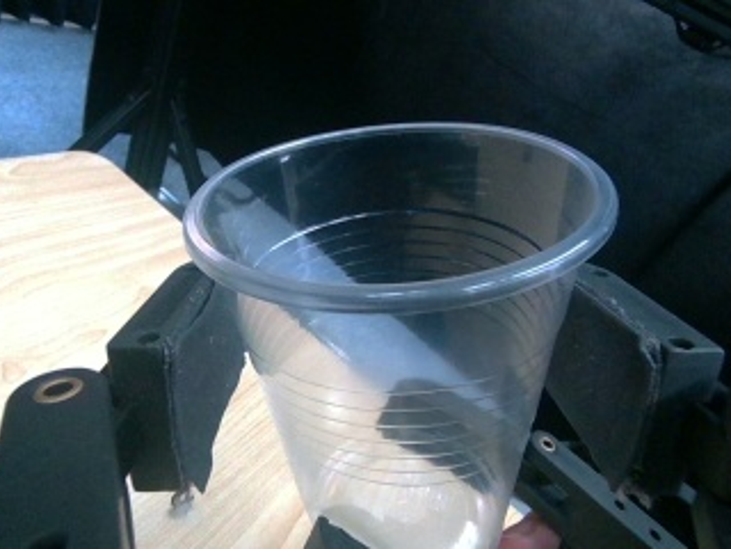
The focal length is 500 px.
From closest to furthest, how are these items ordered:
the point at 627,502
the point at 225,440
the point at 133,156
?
the point at 627,502
the point at 225,440
the point at 133,156

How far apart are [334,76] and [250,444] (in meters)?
1.009

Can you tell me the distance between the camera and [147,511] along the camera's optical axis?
244 millimetres

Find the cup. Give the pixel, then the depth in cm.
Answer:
(407, 332), 6.6 cm

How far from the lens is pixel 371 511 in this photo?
0.091 metres

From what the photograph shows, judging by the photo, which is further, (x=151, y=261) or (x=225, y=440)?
(x=151, y=261)

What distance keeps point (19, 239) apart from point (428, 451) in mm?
363

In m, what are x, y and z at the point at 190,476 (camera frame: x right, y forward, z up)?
(-0.028, 0.078, -0.033)

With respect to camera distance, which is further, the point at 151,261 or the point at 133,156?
the point at 133,156

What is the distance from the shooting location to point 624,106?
0.899m

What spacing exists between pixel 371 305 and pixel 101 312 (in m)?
0.315

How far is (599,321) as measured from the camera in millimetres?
86

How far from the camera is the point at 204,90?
4.380 feet

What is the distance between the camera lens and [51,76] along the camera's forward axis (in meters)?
1.699

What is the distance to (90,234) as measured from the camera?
14.61 inches

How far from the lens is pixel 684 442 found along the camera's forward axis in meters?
0.077

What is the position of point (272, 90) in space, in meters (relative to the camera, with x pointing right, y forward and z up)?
(-0.233, 1.231, 0.460)

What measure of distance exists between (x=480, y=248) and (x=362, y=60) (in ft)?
3.558
